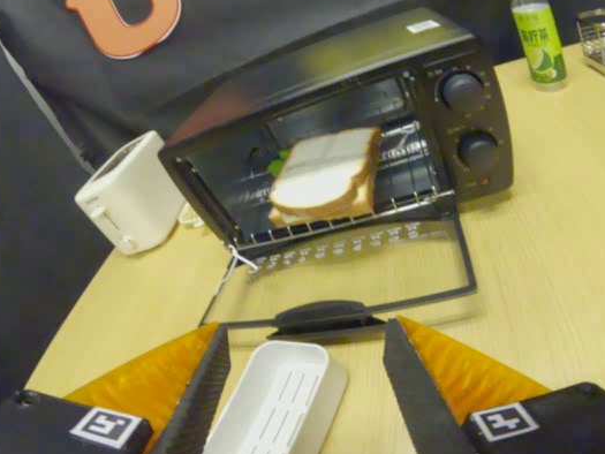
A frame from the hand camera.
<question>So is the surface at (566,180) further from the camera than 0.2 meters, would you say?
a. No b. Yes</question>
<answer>b. Yes</answer>
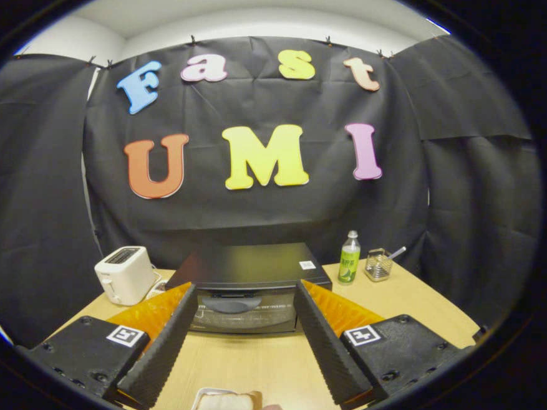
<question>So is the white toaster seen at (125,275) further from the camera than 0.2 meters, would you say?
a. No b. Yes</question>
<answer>b. Yes</answer>
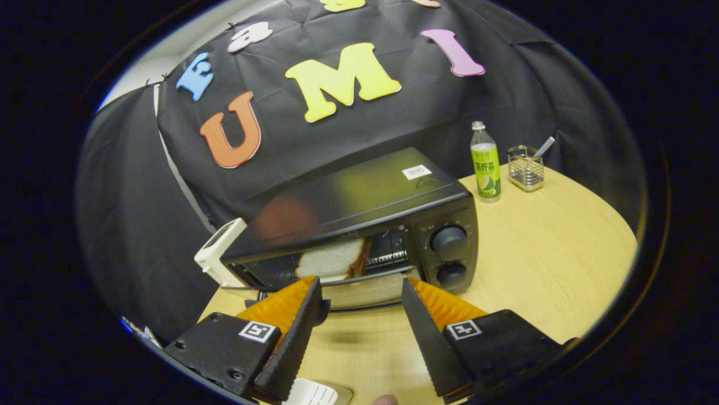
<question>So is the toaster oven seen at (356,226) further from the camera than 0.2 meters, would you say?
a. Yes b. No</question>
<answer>b. No</answer>
